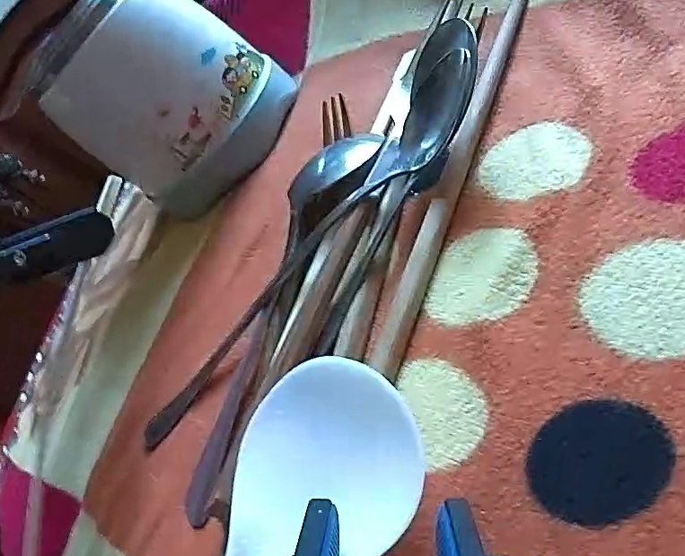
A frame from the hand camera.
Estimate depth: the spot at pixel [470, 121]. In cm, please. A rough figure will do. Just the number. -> 18
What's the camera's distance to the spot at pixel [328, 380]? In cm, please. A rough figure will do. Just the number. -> 13
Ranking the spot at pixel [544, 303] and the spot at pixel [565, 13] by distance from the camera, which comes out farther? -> spot at pixel [565, 13]
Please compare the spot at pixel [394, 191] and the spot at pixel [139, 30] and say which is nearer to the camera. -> spot at pixel [394, 191]
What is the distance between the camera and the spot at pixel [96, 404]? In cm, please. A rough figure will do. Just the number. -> 28
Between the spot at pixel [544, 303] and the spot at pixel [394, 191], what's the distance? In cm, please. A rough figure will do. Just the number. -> 7
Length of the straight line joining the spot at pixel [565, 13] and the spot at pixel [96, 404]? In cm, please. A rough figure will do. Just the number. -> 29
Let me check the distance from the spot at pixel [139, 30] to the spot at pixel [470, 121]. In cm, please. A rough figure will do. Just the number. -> 16
